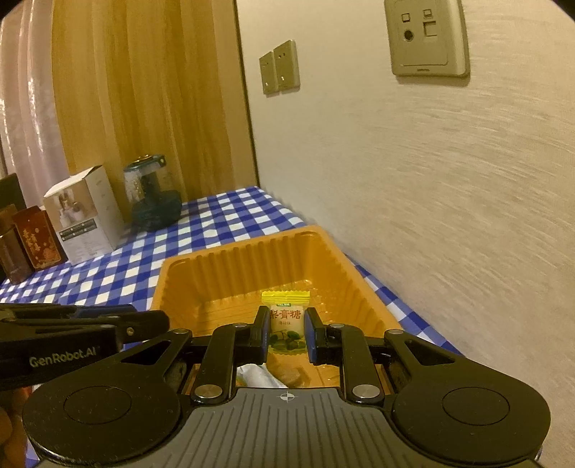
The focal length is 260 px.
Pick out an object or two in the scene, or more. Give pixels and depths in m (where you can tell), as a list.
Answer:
- orange plastic tray [173, 277]: 0.311 m
- yellow-green candy packet [286, 310]: 0.140 m
- white wrapper [257, 374]: 0.212 m
- white box [86, 212]: 0.462 m
- dark green glass jar [153, 194]

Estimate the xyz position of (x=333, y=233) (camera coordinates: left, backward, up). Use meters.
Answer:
(-0.077, -0.436, 0.026)

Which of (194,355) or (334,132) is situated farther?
(334,132)

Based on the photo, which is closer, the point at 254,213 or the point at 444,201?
the point at 444,201

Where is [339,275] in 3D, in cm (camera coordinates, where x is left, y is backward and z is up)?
(-5.6, -28.0, -2.8)

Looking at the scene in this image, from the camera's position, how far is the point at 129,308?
0.576 feet

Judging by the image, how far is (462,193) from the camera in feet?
0.62

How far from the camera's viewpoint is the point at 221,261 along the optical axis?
1.110ft

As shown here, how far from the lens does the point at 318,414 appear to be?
0.05 meters

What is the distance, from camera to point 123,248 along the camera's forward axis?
52.8 centimetres

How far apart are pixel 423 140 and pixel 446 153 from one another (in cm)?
2.8

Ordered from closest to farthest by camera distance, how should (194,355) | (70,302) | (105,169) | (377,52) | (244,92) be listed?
1. (194,355)
2. (377,52)
3. (70,302)
4. (105,169)
5. (244,92)

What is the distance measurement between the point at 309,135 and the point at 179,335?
1.283ft

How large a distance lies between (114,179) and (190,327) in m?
0.52

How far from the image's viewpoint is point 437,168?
206mm

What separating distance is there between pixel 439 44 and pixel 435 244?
186 mm

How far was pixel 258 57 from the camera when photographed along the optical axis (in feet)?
1.58

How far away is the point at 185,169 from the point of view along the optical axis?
65.4 cm
